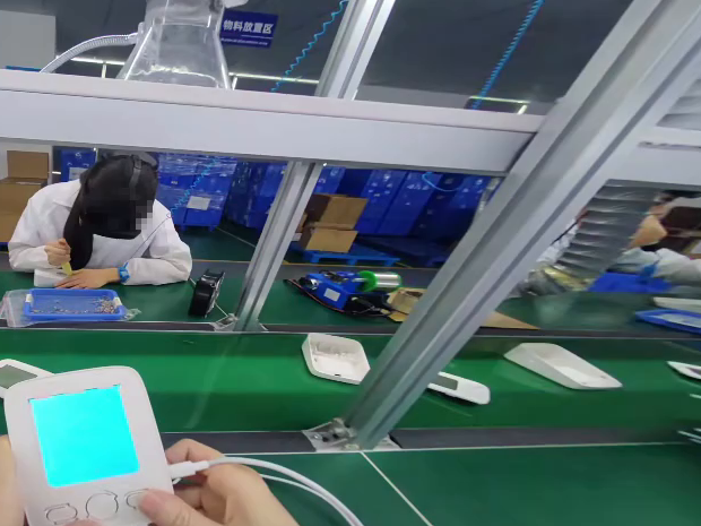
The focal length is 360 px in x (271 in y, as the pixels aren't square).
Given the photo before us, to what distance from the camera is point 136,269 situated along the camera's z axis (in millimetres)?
889

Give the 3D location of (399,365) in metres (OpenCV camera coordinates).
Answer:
(0.054, 0.158, 0.533)

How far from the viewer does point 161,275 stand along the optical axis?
949 millimetres

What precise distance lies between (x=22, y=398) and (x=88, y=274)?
75.6cm

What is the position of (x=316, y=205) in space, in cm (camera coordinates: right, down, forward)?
(-33.5, -96.4, 533.6)

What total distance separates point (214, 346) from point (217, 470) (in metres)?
0.670

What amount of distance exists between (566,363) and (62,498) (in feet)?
3.753

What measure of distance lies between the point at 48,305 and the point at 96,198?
33.7 centimetres

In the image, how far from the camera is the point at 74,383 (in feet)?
0.591

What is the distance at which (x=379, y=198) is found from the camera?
22.021 ft

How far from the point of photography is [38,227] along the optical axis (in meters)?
0.768

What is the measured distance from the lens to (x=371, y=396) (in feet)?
1.795

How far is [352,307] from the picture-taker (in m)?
1.137

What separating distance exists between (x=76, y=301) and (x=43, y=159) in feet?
11.520

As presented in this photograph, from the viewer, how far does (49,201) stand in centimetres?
78.3

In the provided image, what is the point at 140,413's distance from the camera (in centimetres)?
20.0

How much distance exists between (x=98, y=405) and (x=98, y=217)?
689 mm

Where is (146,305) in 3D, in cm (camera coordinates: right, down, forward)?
(-50.2, 15.6, 98.2)
